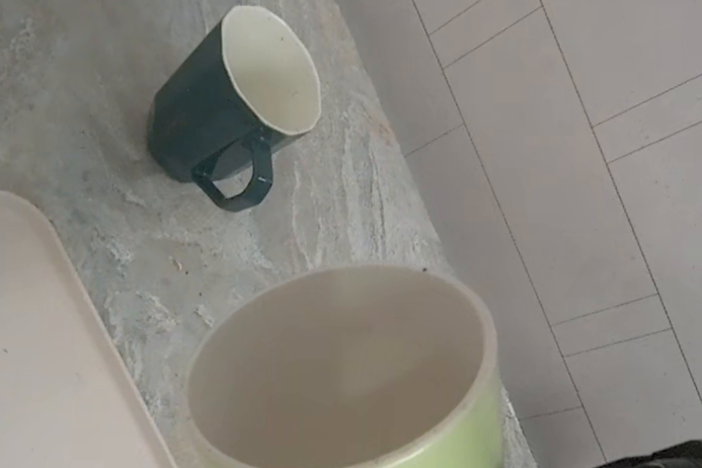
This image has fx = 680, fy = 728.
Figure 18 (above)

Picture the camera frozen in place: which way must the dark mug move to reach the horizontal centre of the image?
right
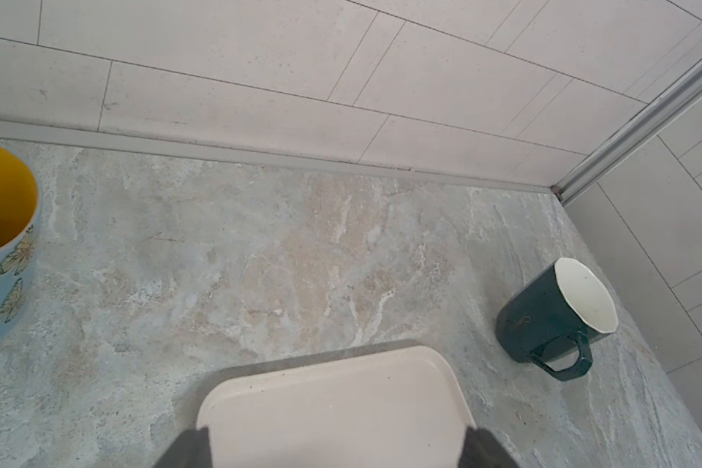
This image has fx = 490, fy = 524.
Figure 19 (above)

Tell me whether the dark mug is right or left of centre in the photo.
right
